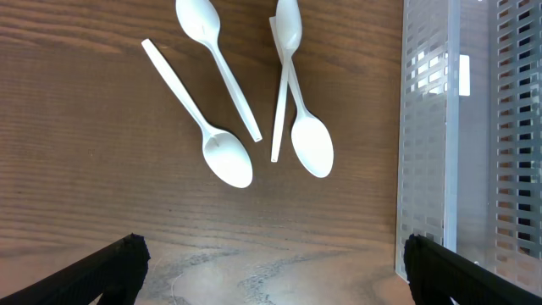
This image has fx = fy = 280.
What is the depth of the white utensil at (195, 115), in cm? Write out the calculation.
True size ≈ 16.9 cm
Edges: (141, 43), (247, 185)
Size in pixels = √((247 − 141)² + (185 − 43)²) = 177 px
Depth = focal length × true size / size in pixels = 280 × 16.9 / 177 = 26.7 cm
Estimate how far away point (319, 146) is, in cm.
26.2
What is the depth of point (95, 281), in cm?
7.1
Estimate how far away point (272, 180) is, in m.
0.269
